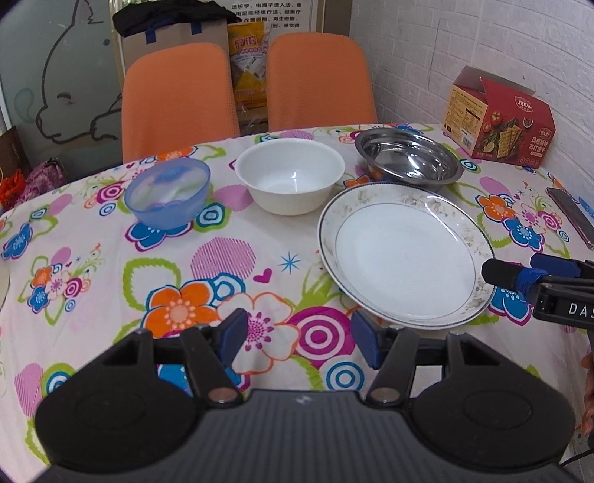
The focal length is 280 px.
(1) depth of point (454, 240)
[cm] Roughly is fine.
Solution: 27 centimetres
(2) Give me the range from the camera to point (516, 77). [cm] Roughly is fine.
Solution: 43 centimetres
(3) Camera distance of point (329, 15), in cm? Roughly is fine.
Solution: 96 centimetres
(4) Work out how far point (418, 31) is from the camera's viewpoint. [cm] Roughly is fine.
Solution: 66 centimetres
